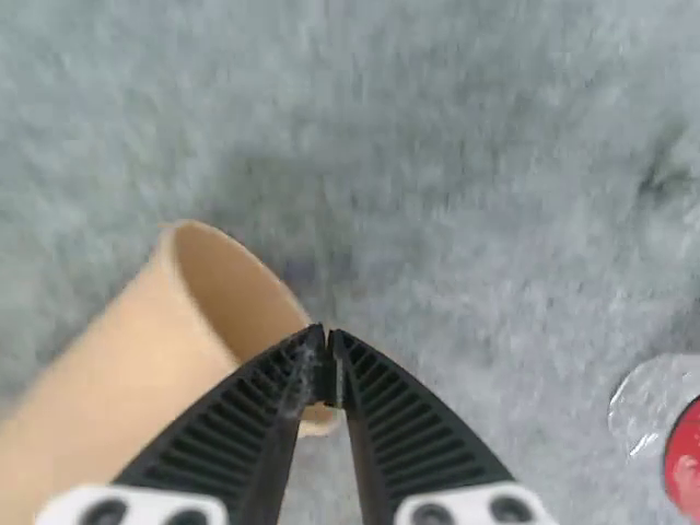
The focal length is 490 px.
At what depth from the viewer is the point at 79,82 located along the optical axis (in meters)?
0.160

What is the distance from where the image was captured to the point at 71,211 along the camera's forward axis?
0.542ft

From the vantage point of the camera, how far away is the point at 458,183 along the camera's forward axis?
0.624 feet

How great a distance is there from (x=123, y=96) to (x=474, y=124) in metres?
0.124

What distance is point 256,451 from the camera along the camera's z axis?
9.0cm

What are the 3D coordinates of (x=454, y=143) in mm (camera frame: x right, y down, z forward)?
(36, -45, 187)

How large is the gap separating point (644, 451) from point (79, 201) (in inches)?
10.16

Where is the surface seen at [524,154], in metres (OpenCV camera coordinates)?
(0.064, -0.042, 0.194)

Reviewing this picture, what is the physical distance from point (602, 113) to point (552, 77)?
0.026 meters

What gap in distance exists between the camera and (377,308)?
0.632 ft

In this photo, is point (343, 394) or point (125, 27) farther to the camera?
point (125, 27)

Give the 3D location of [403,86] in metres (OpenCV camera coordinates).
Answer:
(0.015, -0.064, 0.180)

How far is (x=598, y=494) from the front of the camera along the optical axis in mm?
231

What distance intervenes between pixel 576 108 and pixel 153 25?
15.7 cm

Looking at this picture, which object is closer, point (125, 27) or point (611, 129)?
point (125, 27)

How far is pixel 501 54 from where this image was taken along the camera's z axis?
7.31 inches

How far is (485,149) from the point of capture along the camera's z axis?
19.0 centimetres

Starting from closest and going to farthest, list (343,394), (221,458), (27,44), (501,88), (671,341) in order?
1. (221,458)
2. (343,394)
3. (27,44)
4. (501,88)
5. (671,341)

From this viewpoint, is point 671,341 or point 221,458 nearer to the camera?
point 221,458

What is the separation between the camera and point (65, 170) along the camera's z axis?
163 millimetres

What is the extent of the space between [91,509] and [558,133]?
0.191m

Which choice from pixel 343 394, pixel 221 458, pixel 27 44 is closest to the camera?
pixel 221 458

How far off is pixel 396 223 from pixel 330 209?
0.085 ft
